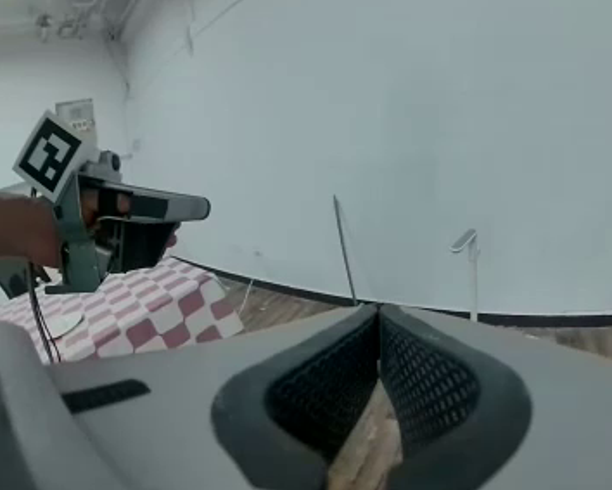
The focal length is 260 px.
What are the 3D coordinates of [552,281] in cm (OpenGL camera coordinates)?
(107.4, -23.9, -87.4)

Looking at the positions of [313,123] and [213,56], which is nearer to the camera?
[313,123]

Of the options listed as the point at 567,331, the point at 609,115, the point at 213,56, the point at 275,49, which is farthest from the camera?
the point at 213,56

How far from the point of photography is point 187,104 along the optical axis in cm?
199.7

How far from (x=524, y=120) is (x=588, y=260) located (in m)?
0.696

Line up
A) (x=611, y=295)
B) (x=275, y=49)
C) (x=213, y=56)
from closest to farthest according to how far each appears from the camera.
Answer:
(x=611, y=295) < (x=275, y=49) < (x=213, y=56)

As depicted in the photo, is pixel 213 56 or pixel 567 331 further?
pixel 213 56

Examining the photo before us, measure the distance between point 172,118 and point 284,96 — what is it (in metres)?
1.470

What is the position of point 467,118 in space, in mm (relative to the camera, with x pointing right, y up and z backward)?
(631, 489, -818)

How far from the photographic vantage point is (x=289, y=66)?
1.247 meters

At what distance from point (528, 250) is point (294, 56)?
1.533m

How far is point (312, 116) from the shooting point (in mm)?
1292

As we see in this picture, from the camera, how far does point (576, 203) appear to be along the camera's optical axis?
67.6 centimetres

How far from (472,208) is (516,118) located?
16.99 inches

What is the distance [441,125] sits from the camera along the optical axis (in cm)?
90.0

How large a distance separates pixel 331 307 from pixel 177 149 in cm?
194.9

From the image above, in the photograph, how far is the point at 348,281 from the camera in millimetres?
1647

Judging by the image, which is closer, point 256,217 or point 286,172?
point 286,172

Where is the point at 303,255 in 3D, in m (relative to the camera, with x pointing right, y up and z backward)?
(-0.018, -0.069, -1.798)

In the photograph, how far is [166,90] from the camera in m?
2.160

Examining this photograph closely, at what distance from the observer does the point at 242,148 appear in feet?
5.722

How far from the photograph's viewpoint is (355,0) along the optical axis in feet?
2.836

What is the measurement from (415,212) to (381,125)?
1.466ft
